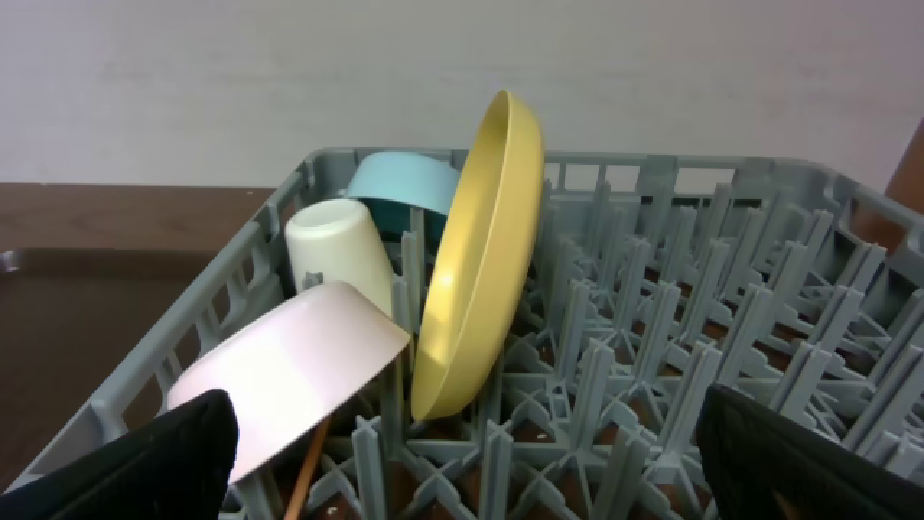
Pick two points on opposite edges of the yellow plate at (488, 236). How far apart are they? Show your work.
Real span ≈ 14.7 cm
Edges: (438, 416), (526, 107)
Span in the image = √((526 − 438)² + (416 − 107)²) = 321 px
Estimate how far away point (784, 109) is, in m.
0.56
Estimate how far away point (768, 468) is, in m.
0.07
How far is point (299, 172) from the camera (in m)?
0.40
